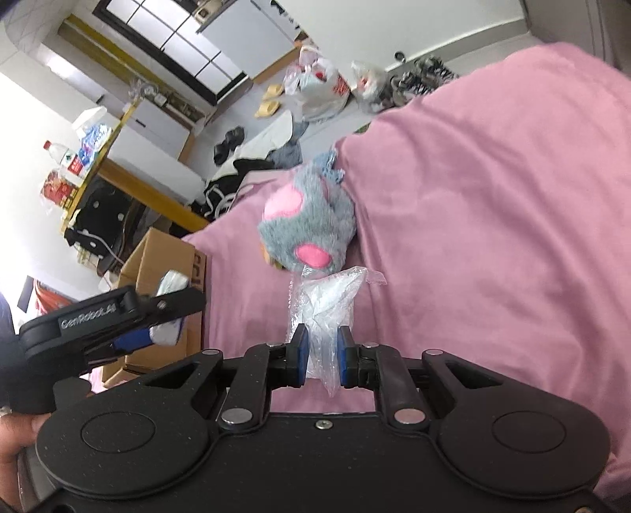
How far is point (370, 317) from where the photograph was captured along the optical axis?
0.705ft

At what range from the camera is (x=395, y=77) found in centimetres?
90.3

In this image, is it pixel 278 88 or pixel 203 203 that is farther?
pixel 278 88

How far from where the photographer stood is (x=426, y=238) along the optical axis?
0.686 feet

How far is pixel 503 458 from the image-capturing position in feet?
0.125

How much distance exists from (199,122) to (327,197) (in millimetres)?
2972

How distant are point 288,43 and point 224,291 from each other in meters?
2.253

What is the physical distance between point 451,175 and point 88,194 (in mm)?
1510

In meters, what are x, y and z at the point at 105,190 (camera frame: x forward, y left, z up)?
(1.140, 1.092, 0.353)

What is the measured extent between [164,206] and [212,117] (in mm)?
1986

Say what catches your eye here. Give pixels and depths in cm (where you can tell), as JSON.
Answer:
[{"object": "grey paw", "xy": [312, 229], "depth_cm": 21.8}, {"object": "clear plastic bag", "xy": [327, 304]}]

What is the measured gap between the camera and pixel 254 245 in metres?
0.352

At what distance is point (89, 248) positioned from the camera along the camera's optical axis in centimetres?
115.2

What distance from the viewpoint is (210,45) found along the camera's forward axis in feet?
6.776

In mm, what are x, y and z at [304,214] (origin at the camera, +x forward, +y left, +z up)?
(218, 15, 35)

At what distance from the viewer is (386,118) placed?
0.978ft

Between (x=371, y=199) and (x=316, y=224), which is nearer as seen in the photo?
(x=316, y=224)

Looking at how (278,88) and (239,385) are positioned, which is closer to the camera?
(239,385)
